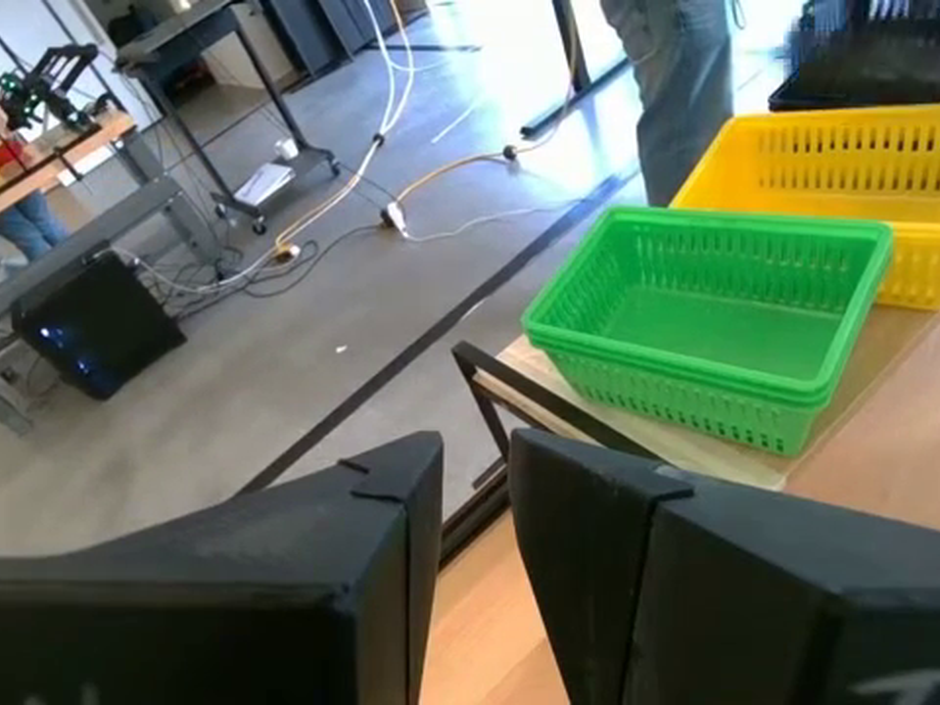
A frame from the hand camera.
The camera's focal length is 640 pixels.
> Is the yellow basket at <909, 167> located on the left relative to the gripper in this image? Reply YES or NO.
NO.
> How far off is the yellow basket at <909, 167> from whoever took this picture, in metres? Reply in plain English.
I'd say 0.380 metres.
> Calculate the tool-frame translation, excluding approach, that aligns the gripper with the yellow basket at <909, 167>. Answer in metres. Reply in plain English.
It's 0.290 metres right and 0.034 metres up.
